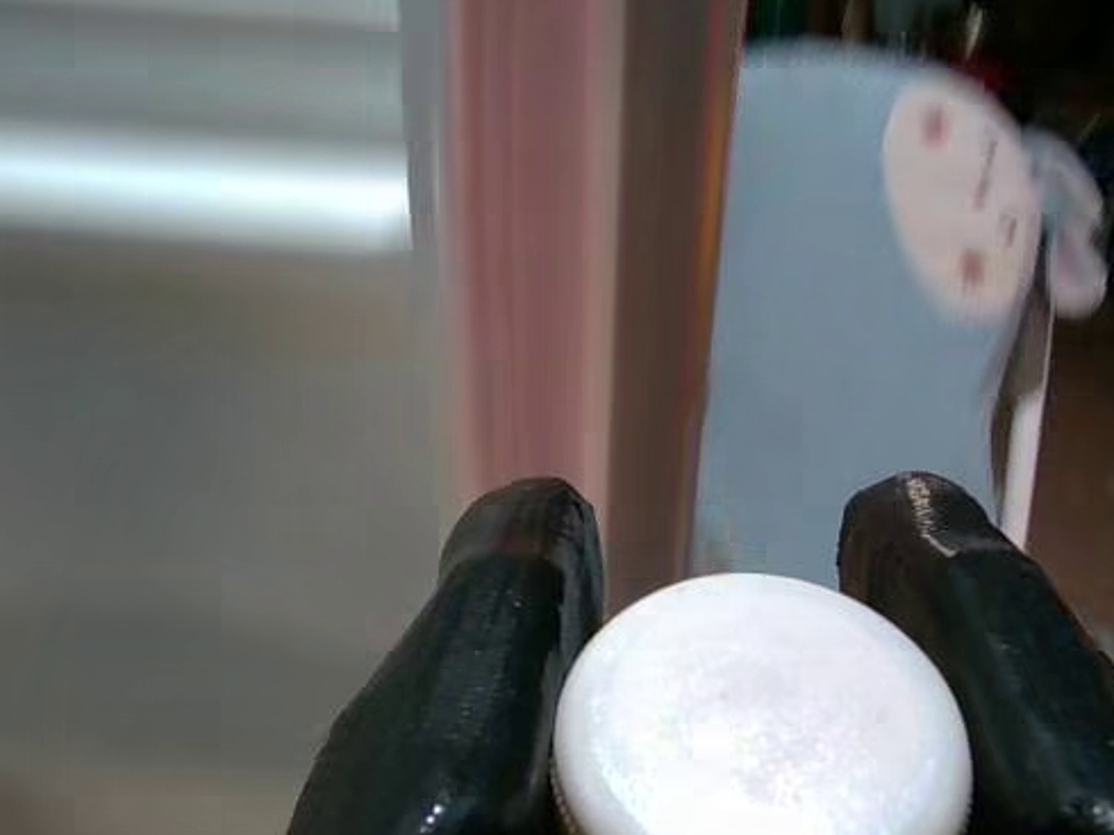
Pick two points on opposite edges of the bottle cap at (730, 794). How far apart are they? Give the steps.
Physical span ≈ 2.7 cm
Edges: (558, 794), (971, 794)
Apparent span = 971 − 558 = 413 px
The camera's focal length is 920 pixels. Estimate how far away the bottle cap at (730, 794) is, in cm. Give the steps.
Depth = focal length × physical span ÷ apparent span = 920 × 2.7 ÷ 413 = 6.0 cm
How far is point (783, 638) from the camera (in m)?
0.067
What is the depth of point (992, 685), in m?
0.063
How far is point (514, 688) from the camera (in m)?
0.063
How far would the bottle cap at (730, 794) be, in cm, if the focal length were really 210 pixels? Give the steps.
Depth = focal length × physical span ÷ apparent span = 210 × 2.7 ÷ 413 = 1.4 cm
